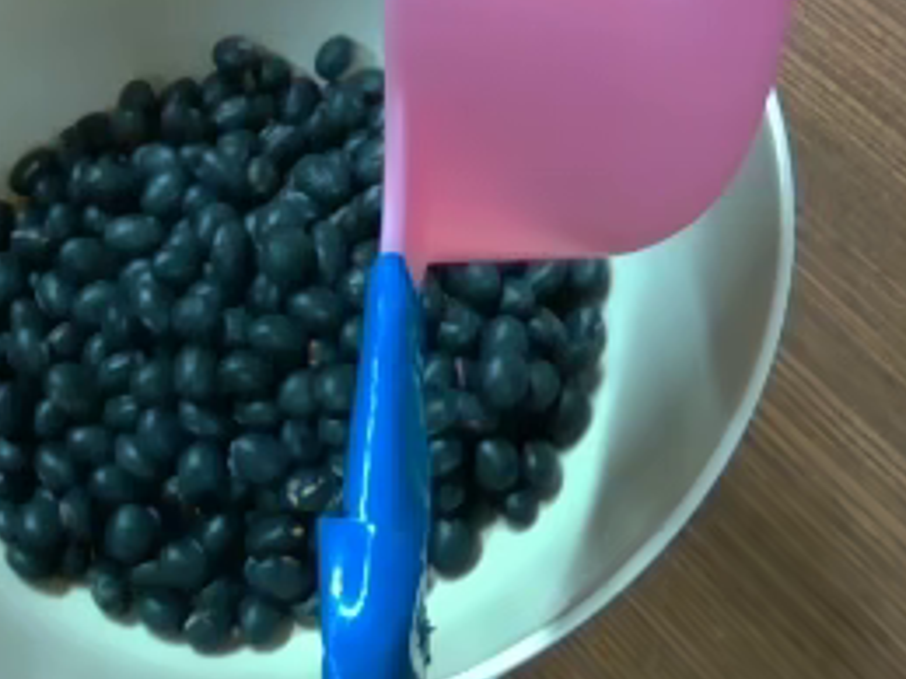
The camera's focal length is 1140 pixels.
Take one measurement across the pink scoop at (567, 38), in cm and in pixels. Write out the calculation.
Real size: about 3.9 cm
Edge pixels: (386, 38), (781, 38)
Apparent size = 781 - 386 = 395 px
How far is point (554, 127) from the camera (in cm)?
11.0
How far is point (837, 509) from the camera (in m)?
0.25
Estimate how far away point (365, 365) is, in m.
0.10
